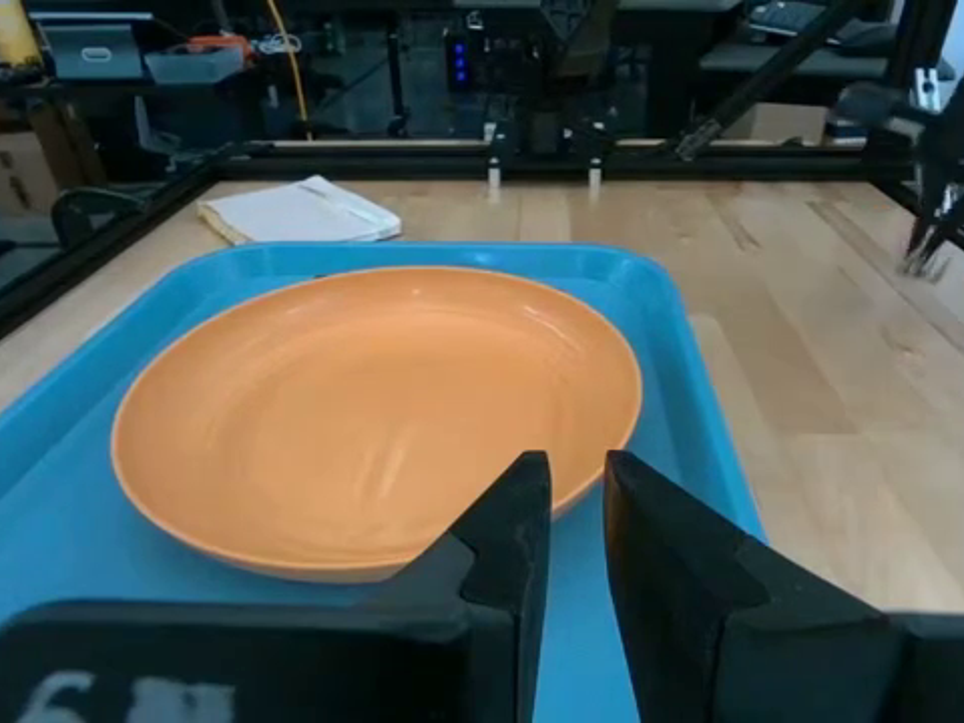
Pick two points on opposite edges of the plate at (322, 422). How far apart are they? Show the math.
Real size ~ 24.5 cm
Opposite edges: (136, 504), (617, 329)
Apparent size = sqrt((617 - 136)**2 + (504 - 329)**2) = 512 px
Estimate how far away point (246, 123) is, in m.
2.005
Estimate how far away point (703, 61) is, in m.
1.044
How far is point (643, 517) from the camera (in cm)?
7.9
